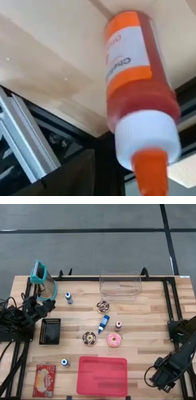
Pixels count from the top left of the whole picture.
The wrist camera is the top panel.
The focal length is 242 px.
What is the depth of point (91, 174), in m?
0.09
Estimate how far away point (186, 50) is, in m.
0.18
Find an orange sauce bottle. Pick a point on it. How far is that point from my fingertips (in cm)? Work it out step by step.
Where the fingertips would meet: pixel (150, 160), depth: about 10.9 cm
Orange sauce bottle: pixel (131, 66), depth: about 11.8 cm
Ahead = object depth - fingertip depth = 11.8 - 10.9 = 0.9 cm
Right of the fingertips: about -0.9 cm
Down from the fingertips: about -4.4 cm
Straight-line distance = sqrt(ahead^2 + right^2 + down^2) = sqrt(0.9^2 + (-0.9)^2 + (-4.4)^2) = 4.6 cm
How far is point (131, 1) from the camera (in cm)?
15.1
